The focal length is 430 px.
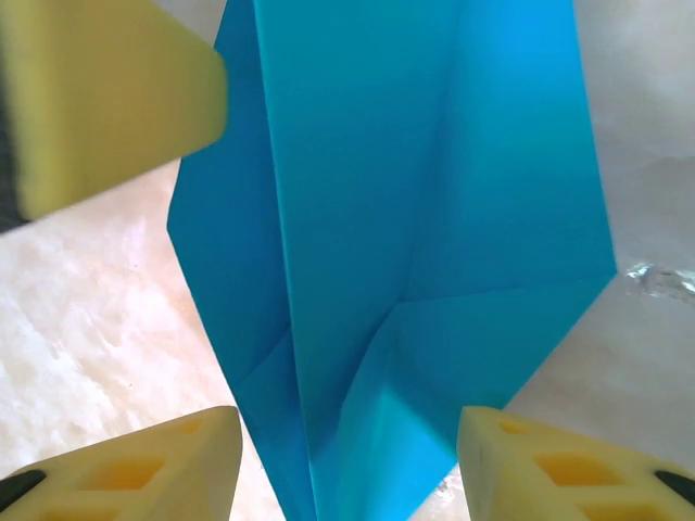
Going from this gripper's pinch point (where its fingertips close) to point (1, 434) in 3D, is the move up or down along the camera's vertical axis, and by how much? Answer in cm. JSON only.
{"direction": "down", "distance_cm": 4.4}

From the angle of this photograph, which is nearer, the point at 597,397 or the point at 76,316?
the point at 597,397

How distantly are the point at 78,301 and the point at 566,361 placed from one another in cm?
17.4

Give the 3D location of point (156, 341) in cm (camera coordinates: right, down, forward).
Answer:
(-7.0, 2.8, 15.5)

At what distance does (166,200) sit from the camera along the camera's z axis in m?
0.147

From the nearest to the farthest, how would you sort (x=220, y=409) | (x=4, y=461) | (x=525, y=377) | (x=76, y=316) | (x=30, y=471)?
(x=30, y=471), (x=220, y=409), (x=525, y=377), (x=76, y=316), (x=4, y=461)

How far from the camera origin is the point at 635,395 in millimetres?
100

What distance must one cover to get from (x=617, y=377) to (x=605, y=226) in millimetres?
36

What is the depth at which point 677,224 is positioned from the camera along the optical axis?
0.094m

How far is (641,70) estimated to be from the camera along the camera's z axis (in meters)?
0.093

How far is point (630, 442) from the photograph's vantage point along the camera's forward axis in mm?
101

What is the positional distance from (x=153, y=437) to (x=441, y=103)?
94mm

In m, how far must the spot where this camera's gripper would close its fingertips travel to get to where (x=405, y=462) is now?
0.032

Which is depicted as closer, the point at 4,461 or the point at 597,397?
the point at 597,397

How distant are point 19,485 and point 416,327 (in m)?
0.086

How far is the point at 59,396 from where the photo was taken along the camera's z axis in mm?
180

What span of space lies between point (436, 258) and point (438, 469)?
0.056m

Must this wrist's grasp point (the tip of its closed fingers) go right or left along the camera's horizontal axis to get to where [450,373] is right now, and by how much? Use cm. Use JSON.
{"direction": "right", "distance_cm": 2.6}

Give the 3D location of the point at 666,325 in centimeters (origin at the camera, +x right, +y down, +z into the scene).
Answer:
(7.2, 1.4, 9.6)

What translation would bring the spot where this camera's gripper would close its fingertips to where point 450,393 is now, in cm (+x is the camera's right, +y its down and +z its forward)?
(2.6, -0.2, 1.7)

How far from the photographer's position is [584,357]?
0.338 feet

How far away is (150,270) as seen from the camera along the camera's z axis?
0.153 meters

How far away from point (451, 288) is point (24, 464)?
0.693ft

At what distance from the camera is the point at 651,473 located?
0.062 metres

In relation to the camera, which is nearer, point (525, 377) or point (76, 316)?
point (525, 377)

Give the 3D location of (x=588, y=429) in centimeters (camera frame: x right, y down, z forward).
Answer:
(5.9, 4.0, 10.4)

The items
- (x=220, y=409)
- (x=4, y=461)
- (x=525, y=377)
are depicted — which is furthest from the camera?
(x=4, y=461)
